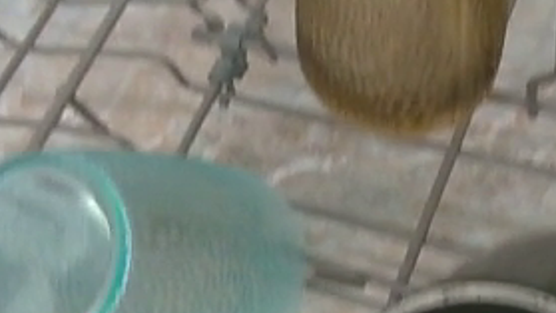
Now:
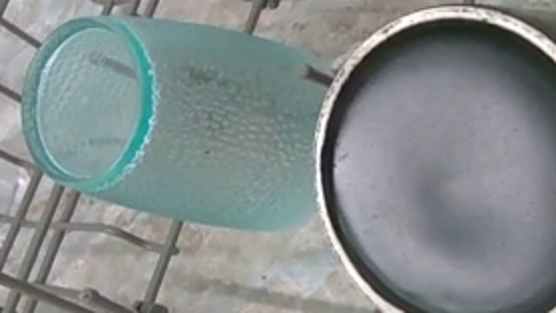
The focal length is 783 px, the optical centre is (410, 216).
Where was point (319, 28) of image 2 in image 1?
[263, 129]
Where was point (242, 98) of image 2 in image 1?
[214, 262]
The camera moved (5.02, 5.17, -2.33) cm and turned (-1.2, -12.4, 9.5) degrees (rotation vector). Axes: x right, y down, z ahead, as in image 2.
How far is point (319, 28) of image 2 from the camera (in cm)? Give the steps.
In image 1: (263, 129)
Lens distortion: small
Corrected for the turn = (263, 129) rotated by (1.2, 12.4, -9.5) degrees = (420, 125)
Disparity in x = 420 - 319 = 101 px
Pixels from centre = 420 - 410 = 10 px
Depth = (focal length * move right - pixels from centre * move ahead) / disparity = (783 * 5.02 - 10 * (-2.33)) / 101 = (3930.66 - (-23.3)) / 101 = 3953.96 / 101 = 39.1 cm
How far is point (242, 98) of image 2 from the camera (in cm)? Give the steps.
In image 1: (214, 262)
Lens distortion: small
Corrected for the turn = (214, 262) rotated by (1.2, 12.4, -9.5) degrees = (395, 261)
Disparity in y = 261 - 98 = 163 px
Pixels from centre = 261 - 216 = 45 px
Depth = (focal length * move down - pixels from centre * move ahead) / disparity = (783 * 5.17 - 45 * (-2.33)) / 163 = (4048.11 - (-104.85)) / 163 = 4152.96 / 163 = 25.5 cm
